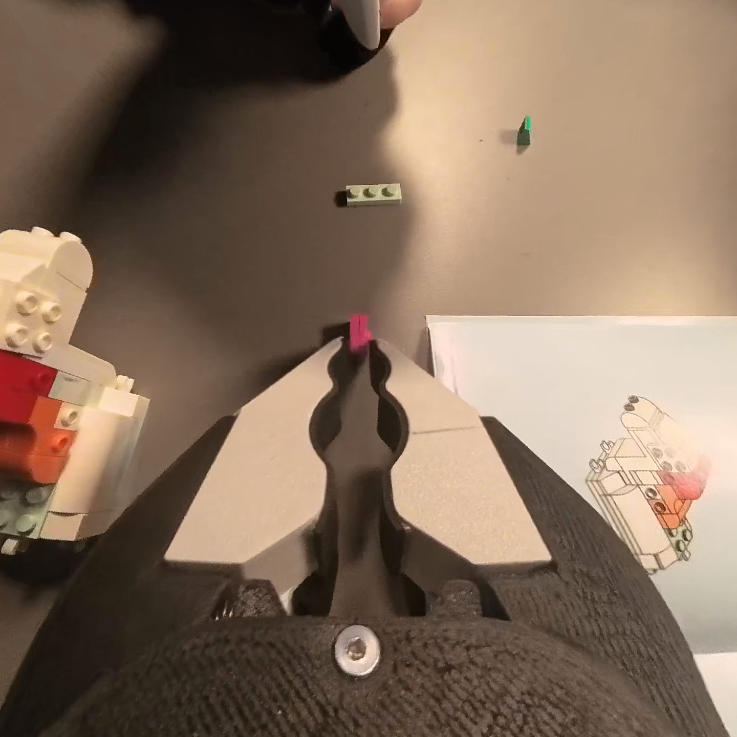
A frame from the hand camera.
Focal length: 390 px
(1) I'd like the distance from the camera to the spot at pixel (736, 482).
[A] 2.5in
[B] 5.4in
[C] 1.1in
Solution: B
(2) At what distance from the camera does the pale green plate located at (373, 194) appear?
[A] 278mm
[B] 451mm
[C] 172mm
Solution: C
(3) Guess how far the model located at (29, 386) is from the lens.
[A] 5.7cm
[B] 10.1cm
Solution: B
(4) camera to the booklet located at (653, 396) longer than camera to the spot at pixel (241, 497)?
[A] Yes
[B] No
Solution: A
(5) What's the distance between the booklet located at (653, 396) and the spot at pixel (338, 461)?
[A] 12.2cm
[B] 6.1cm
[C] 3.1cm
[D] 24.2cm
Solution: A
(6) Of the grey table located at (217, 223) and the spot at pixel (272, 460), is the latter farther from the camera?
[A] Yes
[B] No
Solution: B
